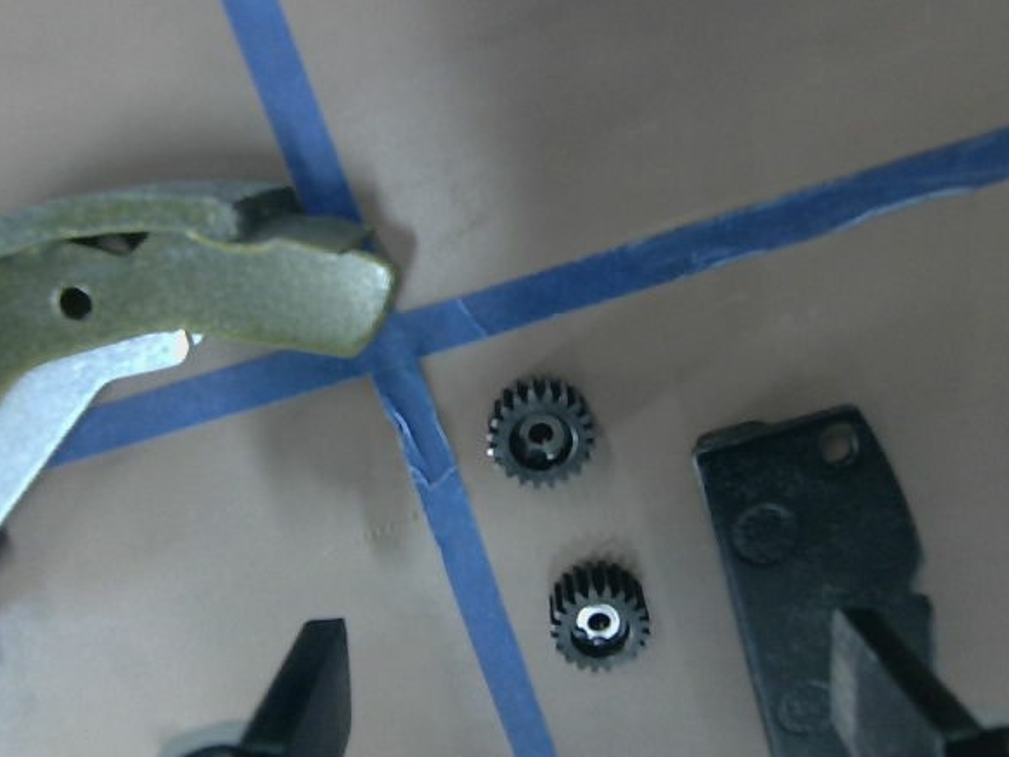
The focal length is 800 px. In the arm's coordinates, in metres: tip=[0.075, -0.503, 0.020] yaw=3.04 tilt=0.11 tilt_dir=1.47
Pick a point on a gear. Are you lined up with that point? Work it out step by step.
Gear: at (596, 614)
Where the gripper would land: (579, 592)
Offset right in the picture ≈ 0.004 m
Offset up in the picture ≈ -0.006 m
Picture right, in the arm's axes = (cos(yaw), sin(yaw)) = (cos(3.04), sin(3.04)) = (-0.995, 0.101)
Picture up, in the arm's axes = (-sin(yaw), cos(yaw)) = (-0.101, -0.995)
Move = offset right · picture right + offset up · picture up = 0.004 · (-0.995, 0.101) + (-0.006) · (-0.101, -0.995) = (-0.003, 0.006) m
Goal = tip + move = (0.075, -0.503) + (-0.003, 0.006) = (0.072, -0.497) m
Length of the move = √((-0.003)² + 0.006²) = 0.007 m
Lined up (within 0.02 m)? 0.007 < 0.02, so yes
